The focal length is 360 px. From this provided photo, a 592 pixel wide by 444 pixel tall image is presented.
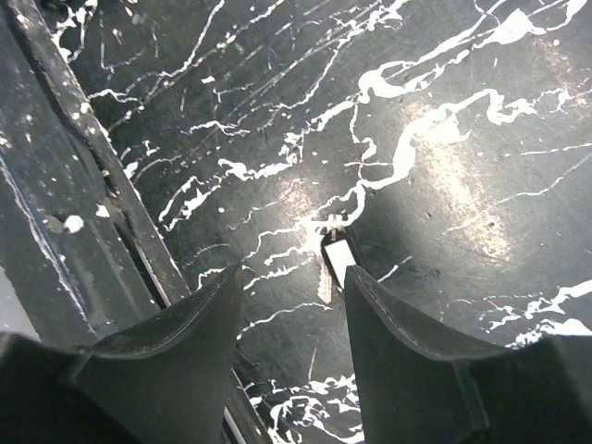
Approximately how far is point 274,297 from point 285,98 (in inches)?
5.13

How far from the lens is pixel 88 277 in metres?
0.288

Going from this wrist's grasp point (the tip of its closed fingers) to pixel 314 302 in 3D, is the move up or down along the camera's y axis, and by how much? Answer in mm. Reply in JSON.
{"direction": "down", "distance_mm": 31}

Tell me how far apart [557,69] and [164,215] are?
10.04 inches

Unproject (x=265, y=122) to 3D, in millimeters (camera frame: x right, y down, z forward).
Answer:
(-20, -66, 234)

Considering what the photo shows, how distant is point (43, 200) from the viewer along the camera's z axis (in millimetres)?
290

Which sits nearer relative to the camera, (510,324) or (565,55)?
(565,55)

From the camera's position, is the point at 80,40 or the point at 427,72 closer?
the point at 427,72

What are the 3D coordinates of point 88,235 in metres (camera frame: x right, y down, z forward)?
(-0.164, 0.008, 0.284)

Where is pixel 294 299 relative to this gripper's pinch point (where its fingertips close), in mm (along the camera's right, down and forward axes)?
(0, 29, 94)

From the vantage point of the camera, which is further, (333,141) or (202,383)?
(333,141)

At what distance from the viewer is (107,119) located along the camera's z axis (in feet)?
0.864

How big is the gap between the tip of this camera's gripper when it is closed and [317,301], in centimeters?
9.6

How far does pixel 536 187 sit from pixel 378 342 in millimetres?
167

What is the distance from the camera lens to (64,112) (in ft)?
0.919

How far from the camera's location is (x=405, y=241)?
220mm

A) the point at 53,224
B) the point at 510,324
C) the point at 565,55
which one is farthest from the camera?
the point at 53,224

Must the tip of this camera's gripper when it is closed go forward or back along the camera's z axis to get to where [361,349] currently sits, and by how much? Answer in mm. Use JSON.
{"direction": "back", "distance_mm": 39}

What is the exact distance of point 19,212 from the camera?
29.4cm

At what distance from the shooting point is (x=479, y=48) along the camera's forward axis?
7.79 inches

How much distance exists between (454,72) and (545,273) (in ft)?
0.408

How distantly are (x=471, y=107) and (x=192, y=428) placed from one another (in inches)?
8.08

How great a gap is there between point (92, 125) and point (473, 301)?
29.5cm

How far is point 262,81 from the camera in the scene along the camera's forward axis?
0.758 feet

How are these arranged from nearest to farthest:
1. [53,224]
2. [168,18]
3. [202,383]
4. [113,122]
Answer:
[202,383]
[168,18]
[113,122]
[53,224]

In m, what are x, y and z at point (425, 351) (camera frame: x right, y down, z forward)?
(0.023, 0.022, 0.064)

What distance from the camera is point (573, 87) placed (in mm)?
189
